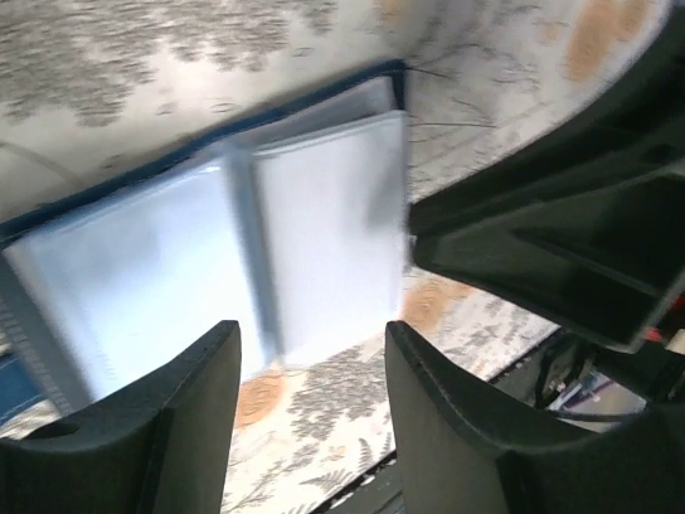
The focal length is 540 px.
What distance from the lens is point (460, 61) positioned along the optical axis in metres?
0.230

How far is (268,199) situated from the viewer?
180 millimetres

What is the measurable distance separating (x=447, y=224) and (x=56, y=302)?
0.410ft

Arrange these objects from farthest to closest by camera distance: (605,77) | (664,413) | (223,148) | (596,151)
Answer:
(605,77) → (596,151) → (223,148) → (664,413)

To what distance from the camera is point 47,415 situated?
0.173 metres

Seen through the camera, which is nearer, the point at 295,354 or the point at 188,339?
the point at 188,339

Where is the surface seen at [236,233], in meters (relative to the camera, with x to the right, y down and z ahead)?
(-0.036, -0.008, 0.180)

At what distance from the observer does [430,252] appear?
187 millimetres

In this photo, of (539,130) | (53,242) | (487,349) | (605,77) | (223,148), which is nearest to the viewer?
(53,242)

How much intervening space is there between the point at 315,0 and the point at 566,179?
97mm

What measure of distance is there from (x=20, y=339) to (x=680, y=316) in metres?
0.206

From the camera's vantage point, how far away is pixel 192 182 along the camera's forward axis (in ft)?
0.529

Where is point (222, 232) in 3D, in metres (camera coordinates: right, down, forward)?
(-0.039, -0.008, 0.176)

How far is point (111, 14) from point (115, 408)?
0.103 meters

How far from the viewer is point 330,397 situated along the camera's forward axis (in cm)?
27.8

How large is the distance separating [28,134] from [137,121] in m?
0.029

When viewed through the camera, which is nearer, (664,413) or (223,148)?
(664,413)

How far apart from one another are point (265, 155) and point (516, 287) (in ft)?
0.320

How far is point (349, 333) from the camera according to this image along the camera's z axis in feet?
0.761

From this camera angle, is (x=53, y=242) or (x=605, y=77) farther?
(x=605, y=77)

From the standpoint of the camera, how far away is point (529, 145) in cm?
20.0

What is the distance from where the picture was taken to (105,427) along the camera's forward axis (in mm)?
72

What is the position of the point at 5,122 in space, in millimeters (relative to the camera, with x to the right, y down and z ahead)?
(-83, -33, 130)
